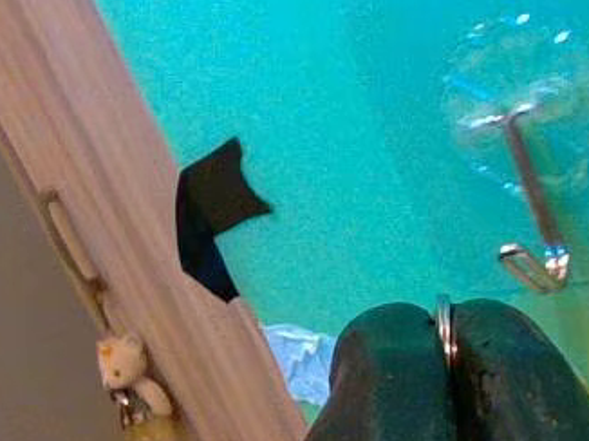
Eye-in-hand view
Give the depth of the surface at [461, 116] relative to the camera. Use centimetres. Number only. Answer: 11.5
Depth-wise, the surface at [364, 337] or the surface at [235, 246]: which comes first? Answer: surface at [364, 337]
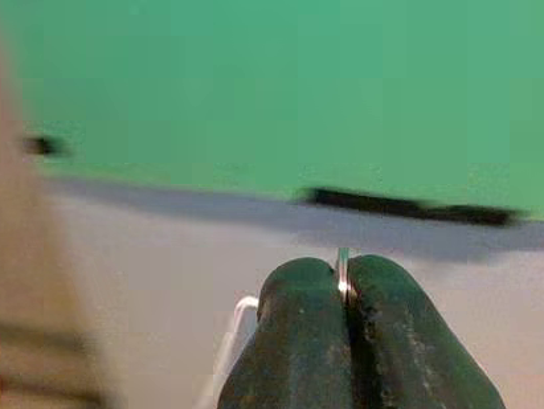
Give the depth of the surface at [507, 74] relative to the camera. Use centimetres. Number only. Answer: 33.8
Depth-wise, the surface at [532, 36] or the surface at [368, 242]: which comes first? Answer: surface at [532, 36]
